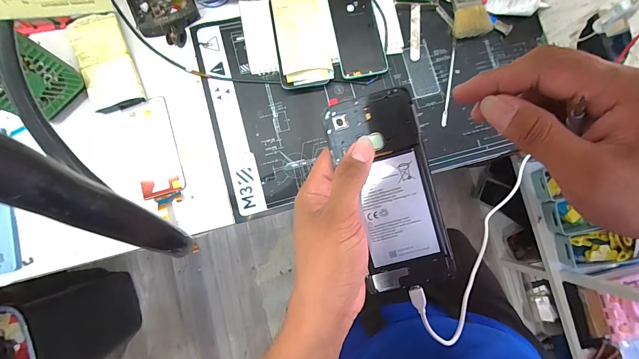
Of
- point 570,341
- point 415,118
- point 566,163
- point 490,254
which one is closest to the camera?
point 566,163

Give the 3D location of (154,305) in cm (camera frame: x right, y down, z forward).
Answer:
(-62.1, 47.4, 124.7)

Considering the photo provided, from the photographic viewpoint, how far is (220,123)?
1.695ft

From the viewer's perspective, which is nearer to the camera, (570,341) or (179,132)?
(179,132)

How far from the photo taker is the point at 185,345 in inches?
49.36

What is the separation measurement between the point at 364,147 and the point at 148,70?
1.454 feet

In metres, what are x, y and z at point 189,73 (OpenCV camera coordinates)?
(-0.210, -0.173, 0.518)

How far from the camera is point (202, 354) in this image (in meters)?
1.256

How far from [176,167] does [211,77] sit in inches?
6.13

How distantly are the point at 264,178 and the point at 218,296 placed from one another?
927 mm

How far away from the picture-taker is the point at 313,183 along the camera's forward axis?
0.254 metres

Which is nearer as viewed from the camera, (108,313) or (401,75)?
(401,75)

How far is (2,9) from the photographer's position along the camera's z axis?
20.6 cm

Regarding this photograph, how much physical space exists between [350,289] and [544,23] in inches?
23.02

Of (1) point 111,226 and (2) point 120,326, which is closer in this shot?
(1) point 111,226

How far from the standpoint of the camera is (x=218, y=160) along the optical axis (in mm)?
513

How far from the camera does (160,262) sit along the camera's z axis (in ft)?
4.142

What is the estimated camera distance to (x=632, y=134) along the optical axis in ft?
0.485

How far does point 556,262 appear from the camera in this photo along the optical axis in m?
0.977

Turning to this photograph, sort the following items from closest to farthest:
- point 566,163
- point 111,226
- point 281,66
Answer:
point 111,226 < point 566,163 < point 281,66

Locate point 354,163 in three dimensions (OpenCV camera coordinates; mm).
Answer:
(26, -12, 230)

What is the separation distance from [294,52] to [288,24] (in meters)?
0.050

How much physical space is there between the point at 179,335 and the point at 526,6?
1.444 m
